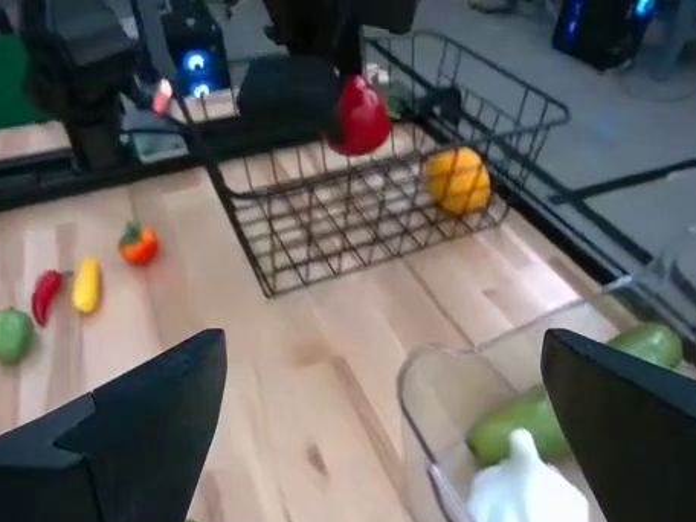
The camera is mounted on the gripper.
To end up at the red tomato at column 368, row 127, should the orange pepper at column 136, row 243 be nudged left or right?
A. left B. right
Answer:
B.
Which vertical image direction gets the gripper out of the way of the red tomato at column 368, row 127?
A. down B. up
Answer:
A.
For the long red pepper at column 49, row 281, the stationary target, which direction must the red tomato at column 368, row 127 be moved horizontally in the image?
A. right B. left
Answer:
B.
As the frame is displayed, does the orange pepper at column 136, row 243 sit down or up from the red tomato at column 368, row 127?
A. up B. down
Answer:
B.
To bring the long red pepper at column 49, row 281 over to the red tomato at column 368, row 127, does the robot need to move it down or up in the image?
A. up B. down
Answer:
A.
